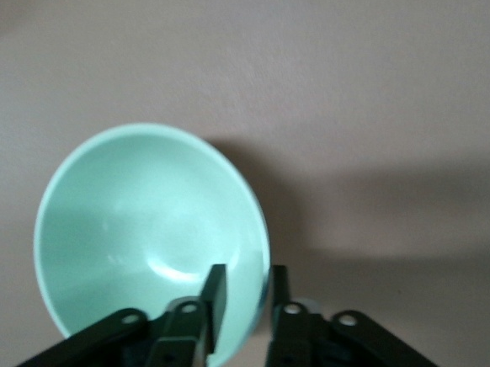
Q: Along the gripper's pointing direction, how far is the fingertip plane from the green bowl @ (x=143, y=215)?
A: 47 mm
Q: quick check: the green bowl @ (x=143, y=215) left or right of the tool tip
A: Left
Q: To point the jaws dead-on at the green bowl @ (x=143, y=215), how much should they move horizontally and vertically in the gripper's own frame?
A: Left by 70 mm and up by 23 mm
